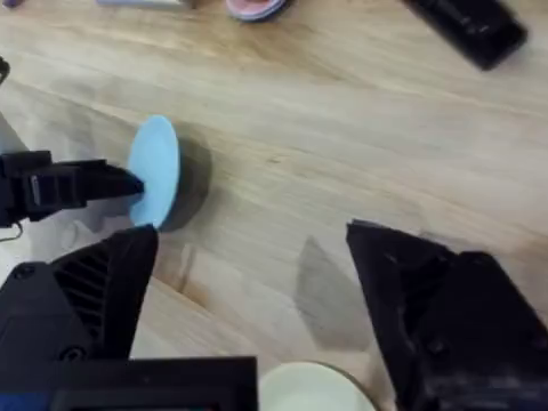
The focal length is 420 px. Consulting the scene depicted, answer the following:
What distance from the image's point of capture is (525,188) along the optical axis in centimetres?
27.8

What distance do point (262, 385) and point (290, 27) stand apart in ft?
1.025

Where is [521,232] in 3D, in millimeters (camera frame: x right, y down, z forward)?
(156, 17, 275)

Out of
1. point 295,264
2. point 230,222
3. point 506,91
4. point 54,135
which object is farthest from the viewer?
point 54,135

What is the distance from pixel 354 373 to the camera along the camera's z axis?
12.04 inches

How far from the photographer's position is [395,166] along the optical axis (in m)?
0.319

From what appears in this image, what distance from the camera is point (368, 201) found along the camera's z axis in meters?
0.324

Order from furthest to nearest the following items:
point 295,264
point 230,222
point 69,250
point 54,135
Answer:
point 54,135
point 69,250
point 230,222
point 295,264

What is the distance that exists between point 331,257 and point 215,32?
0.264 metres

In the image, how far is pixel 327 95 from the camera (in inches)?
14.03

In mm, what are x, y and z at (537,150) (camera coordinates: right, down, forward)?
(169, -36, 279)

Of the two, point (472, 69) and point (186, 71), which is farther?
point (186, 71)

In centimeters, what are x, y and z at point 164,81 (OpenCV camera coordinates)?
(-12.0, -13.6, 45.0)

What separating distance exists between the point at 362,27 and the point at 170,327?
316 millimetres

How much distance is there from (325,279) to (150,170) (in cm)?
20.3

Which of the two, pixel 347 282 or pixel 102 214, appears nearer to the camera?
pixel 347 282

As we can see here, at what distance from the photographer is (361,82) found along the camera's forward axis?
0.344m

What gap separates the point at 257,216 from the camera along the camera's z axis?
14.42 inches

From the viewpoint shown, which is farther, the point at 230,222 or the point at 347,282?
the point at 230,222

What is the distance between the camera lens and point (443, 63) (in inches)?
12.47

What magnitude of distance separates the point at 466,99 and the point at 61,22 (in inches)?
21.29

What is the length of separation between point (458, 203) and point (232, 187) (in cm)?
18.8

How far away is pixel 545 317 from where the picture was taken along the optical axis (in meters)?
0.261
